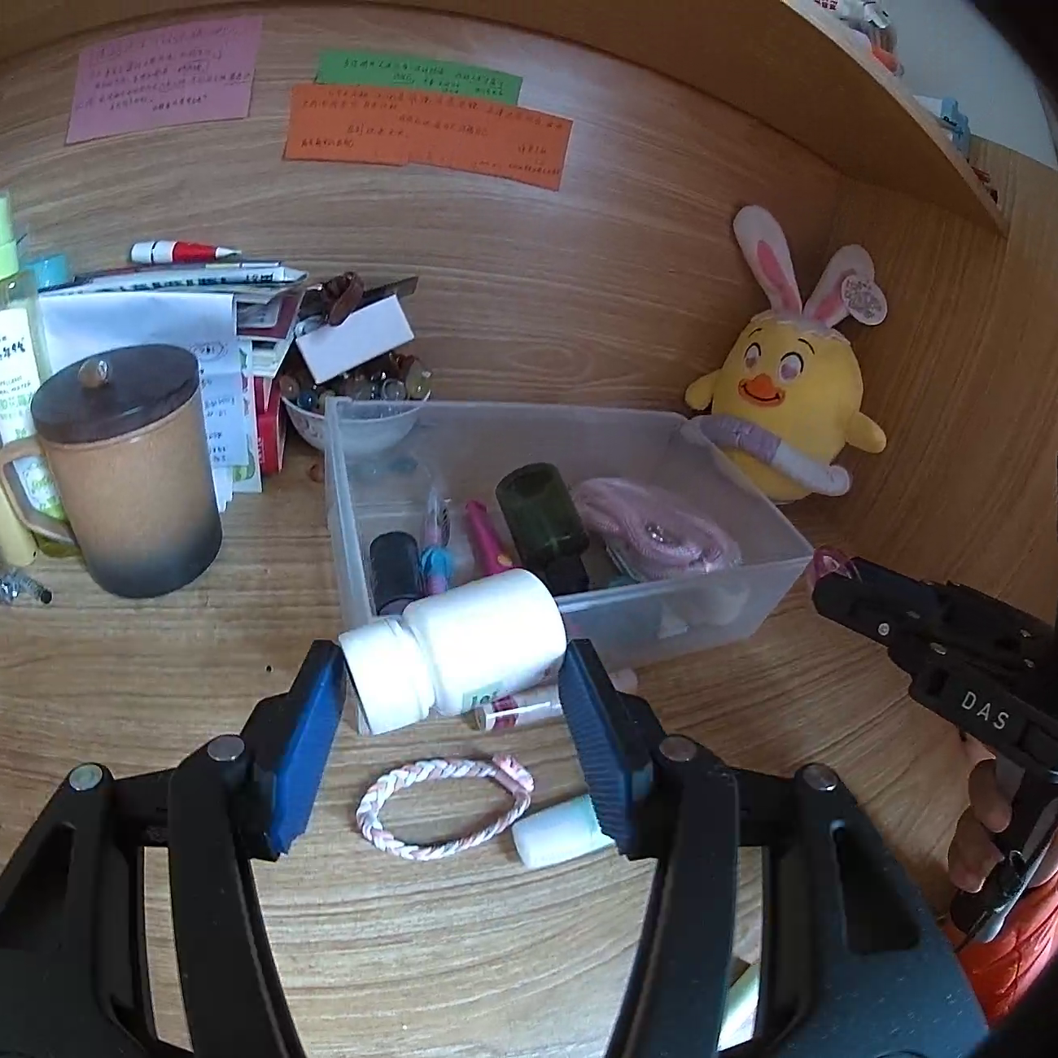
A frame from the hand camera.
Scanning the image column by column from left to right, which do you reach first, the yellow plush chick or the white bottle at [483, 640]? Answer: the white bottle
If y grows downward from the top of the photo, does the white bottle at [483, 640] have a smaller y than the brown mug? Answer: no
Which direction of camera yaw, right or left, would take the brown mug farther from the middle of the image? Answer: right
If the camera photo were rotated 180 degrees, which side of the brown mug would the yellow plush chick appear on: right or left? Answer: left
Suppose the lens is sharp at the distance of the white bottle at [483, 640]. Is the brown mug blurry from being in front of the focus or behind the focus? Answer: behind the focus
